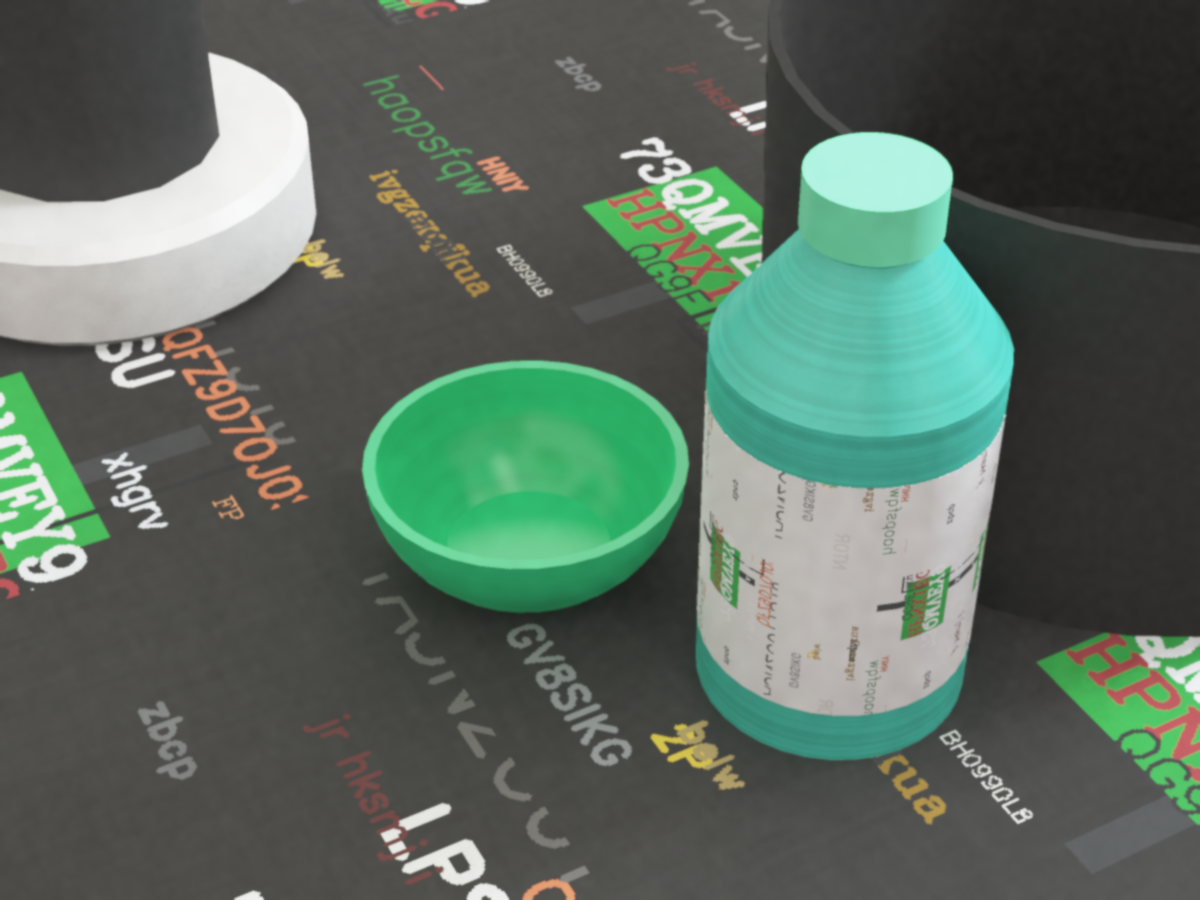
<question>How much distance separates the camera from point x=647, y=296 in inches?</question>
<answer>24.2</answer>
<question>If I'm looking through this camera, how far away is the bowl at x=526, y=482 in inches?</question>
<answer>21.2</answer>
<question>What's the depth of the bottle at x=849, y=463 in this frame in inches?</question>
<answer>16.3</answer>
